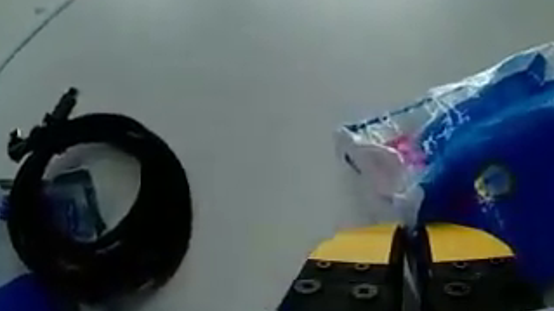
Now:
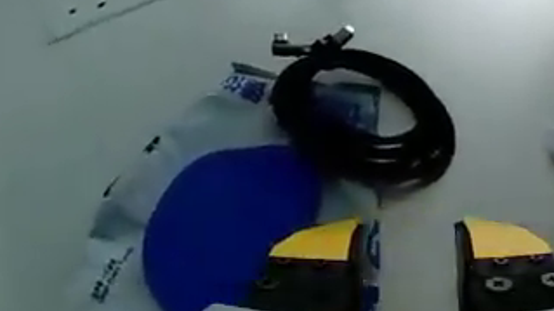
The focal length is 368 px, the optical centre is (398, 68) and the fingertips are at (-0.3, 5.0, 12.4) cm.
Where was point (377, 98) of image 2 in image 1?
[89, 185]
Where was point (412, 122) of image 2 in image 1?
[131, 202]
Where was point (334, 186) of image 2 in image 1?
out of view
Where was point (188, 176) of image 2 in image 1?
out of view
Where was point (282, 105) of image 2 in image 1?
[14, 225]
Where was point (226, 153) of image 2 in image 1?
[1, 293]
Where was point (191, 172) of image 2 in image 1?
out of view
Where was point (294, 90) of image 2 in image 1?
[24, 201]
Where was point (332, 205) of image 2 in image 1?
out of view
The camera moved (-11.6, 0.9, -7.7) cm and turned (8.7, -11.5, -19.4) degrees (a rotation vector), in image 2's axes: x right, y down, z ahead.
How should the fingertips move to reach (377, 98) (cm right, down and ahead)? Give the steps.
Match in image 1: (89, 185)
Lens distortion: too large to triangulate
Depth ≈ 21.6 cm
Right of the camera = (x - centre x) × depth / focal length = (377 - 398) × 21.6 / 368 = -1.2 cm
Down from the camera = (y - centre y) × depth / focal length = (98 - 68) × 21.6 / 368 = 1.8 cm
Offset = (right, down, depth) - fingertips = (-1.2, 1.8, 21.6) - (-0.3, 5.0, 12.4) = (-0.9, -3.2, 9.2) cm
Would closing now pinch that exact spot? no
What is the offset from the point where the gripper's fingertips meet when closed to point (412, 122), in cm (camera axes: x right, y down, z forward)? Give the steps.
Match in image 1: (131, 202)
Lens distortion: too large to triangulate
Depth ≈ 23.3 cm
Right of the camera = (x - centre x) × depth / focal length = (412 - 398) × 23.3 / 368 = 0.9 cm
Down from the camera = (y - centre y) × depth / focal length = (122 - 68) × 23.3 / 368 = 3.4 cm
Offset = (right, down, depth) - fingertips = (0.9, 3.4, 23.3) - (-0.3, 5.0, 12.4) = (1.2, -1.6, 10.9) cm
Would closing now pinch that exact spot? no
